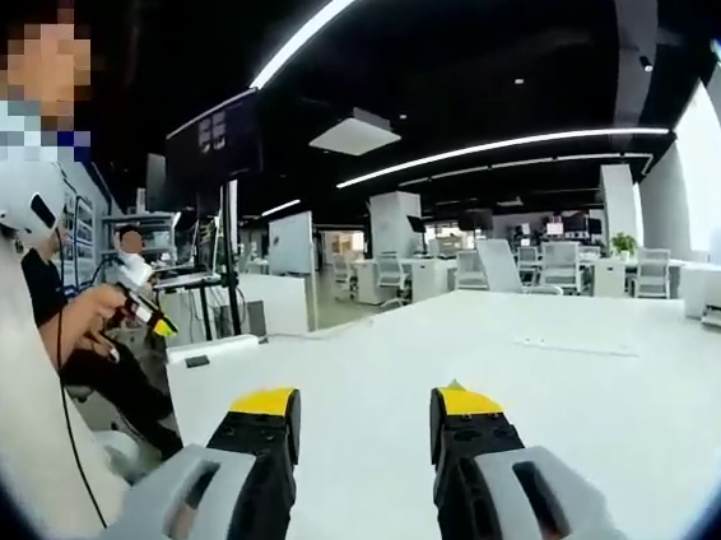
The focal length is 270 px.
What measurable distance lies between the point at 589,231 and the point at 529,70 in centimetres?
378.8

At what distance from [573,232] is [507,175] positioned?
72.08 inches

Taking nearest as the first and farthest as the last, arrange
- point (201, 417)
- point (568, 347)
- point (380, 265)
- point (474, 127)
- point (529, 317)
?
point (201, 417) < point (568, 347) < point (529, 317) < point (474, 127) < point (380, 265)

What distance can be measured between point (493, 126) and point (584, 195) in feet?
8.922

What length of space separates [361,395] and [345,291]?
4.867m

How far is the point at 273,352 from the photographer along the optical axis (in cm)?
53.3

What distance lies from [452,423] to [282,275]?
295.0 cm

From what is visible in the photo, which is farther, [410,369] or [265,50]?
[265,50]

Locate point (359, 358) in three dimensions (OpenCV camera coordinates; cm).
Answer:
(-0.2, 17.0, 49.6)

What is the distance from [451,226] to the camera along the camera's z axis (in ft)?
15.935

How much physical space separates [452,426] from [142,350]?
3.413 metres

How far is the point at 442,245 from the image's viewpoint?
15.662 ft

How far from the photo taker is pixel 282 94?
2.483 meters

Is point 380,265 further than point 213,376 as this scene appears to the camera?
Yes

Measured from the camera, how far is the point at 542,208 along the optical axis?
4.376 meters

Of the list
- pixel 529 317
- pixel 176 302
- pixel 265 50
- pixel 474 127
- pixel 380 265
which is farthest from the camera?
pixel 380 265

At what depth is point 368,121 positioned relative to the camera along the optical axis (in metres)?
2.922

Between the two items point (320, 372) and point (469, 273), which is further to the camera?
point (469, 273)

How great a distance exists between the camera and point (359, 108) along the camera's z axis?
2859mm

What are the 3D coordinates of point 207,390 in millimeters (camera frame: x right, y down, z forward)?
(-243, 190, 344)

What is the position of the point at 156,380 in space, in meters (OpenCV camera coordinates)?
(-1.750, 0.940, 1.655)

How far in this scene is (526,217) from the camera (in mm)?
4563

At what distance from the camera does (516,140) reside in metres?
3.211
